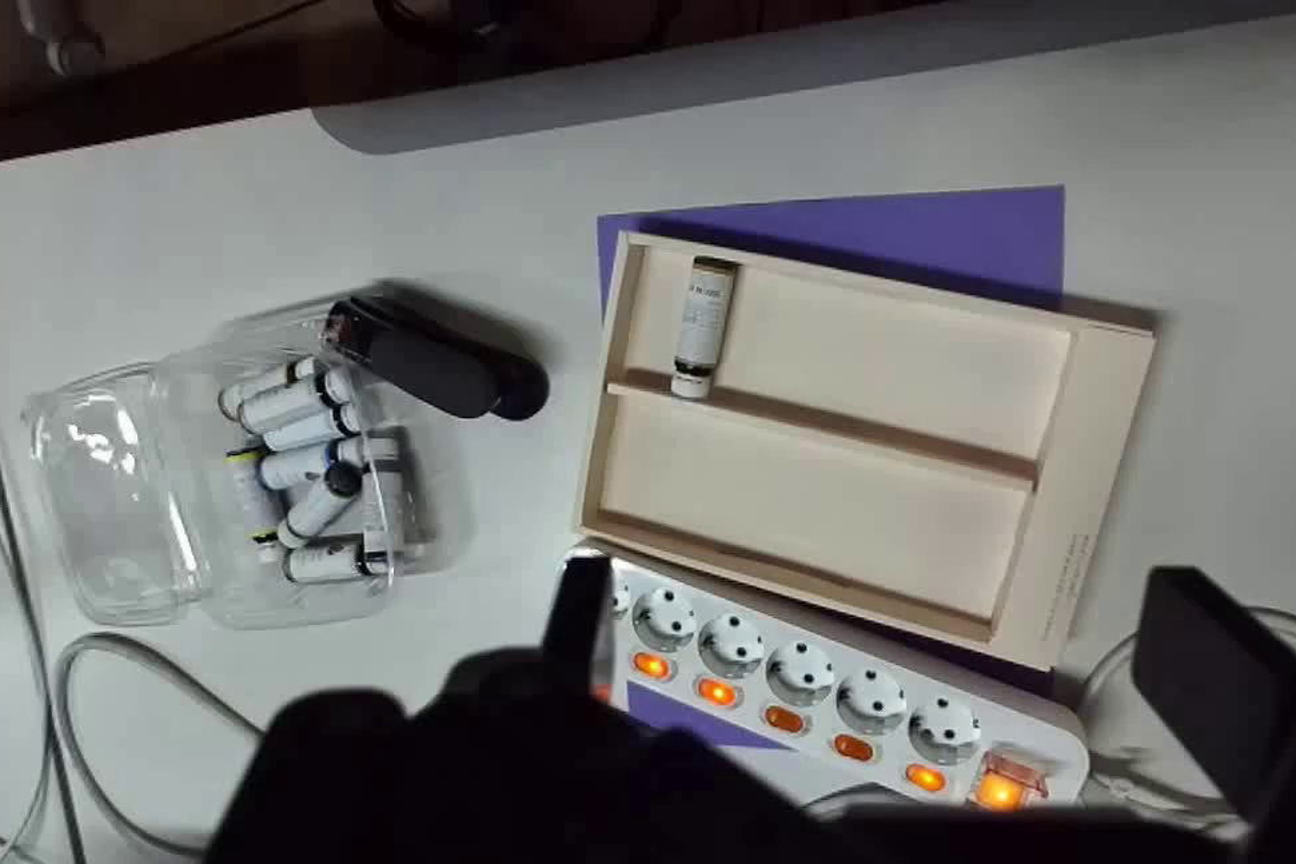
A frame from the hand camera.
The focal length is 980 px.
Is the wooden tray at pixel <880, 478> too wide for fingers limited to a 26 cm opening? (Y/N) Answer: N.
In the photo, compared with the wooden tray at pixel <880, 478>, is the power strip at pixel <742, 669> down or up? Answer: down
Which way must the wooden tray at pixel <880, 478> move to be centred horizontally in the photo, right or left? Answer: left
